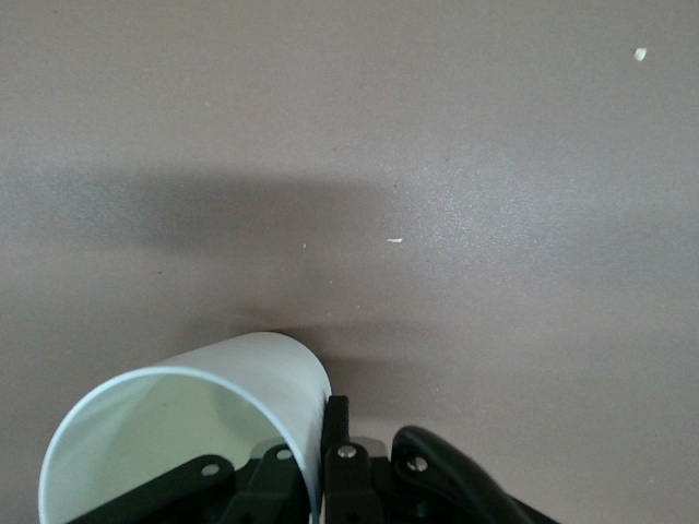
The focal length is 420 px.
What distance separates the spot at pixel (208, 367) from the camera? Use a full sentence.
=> The photo places the spot at pixel (208, 367) at a depth of 122 mm.
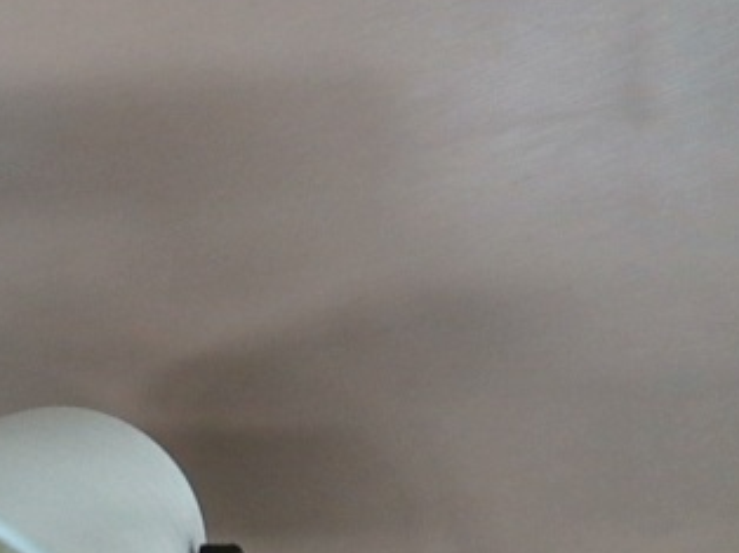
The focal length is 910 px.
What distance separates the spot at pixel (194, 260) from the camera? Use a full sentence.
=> The photo places the spot at pixel (194, 260) at a depth of 217 mm.
